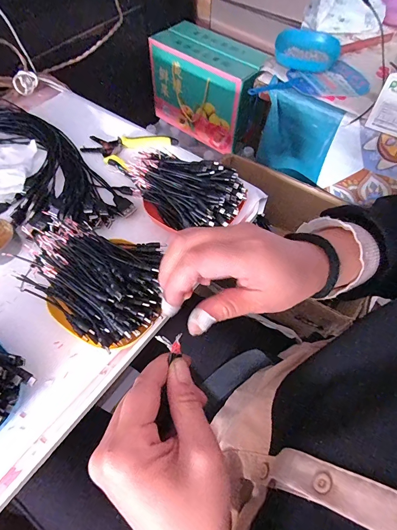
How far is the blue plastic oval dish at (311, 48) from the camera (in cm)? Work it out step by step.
Endpoints: (275, 41), (340, 55)
Real size ≈ 14.7 cm
Size in the image = √((340 - 275)² + (55 - 41)²) = 66 px
Focal length ≈ 320 px
Distance = focal length × real size / size in the image = 320 × 14.7 / 66 = 71.3 cm
